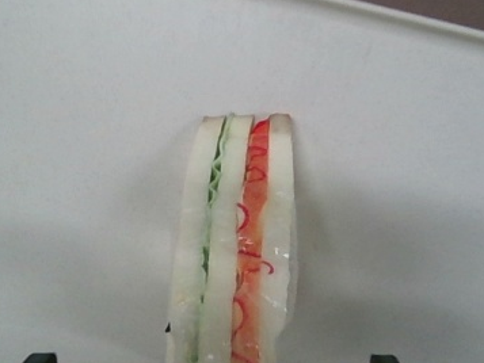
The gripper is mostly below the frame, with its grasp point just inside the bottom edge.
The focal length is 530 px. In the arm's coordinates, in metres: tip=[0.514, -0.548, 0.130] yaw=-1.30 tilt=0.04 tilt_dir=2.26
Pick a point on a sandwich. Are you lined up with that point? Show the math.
Sandwich: at (233, 268)
Spot straight below the gripper: (231, 299)
Error right in the image ≈ 0.001 m
Error up in the image ≈ 0.010 m
Image right, in the arm's axes = (cos(yaw), sin(yaw)) = (cos(-1.30), sin(-1.30)) = (0.267, -0.964)
Image up, in the arm's axes = (-sin(yaw), cos(yaw)) = (0.964, 0.267)
Move = error right · image right + error up · image up = 0.001 · (0.267, -0.964) + 0.010 · (0.964, 0.267) = (0.010, 0.002) m
Target = tip + move = (0.514, -0.548) + (0.010, 0.002) = (0.524, -0.546) m
Length of the move = √(0.010² + 0.002²) = 0.010 m
Lined up (within 0.02 m)? 0.010 < 0.02, so yes
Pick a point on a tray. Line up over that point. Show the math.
Tray: at (23, 133)
Spot straight below the gripper: (231, 299)
Error right in the image ≈ -0.116 m
Error up in the image ≈ 0.063 m
Image right, in the arm's axes = (cos(yaw), sin(yaw)) = (cos(-1.30), sin(-1.30)) = (0.267, -0.964)
Image up, in the arm's axes = (-sin(yaw), cos(yaw)) = (0.964, 0.267)
Move = error right · image right + error up · image up = -0.116 · (0.267, -0.964) + 0.063 · (0.964, 0.267) = (0.030, 0.129) m
Target = tip + move = (0.514, -0.548) + (0.030, 0.129) = (0.544, -0.419) m
Length of the move = √(0.030² + 0.129²) = 0.132 m
Already lined up (within 0.02 m)? 0.132 ≥ 0.02, so no
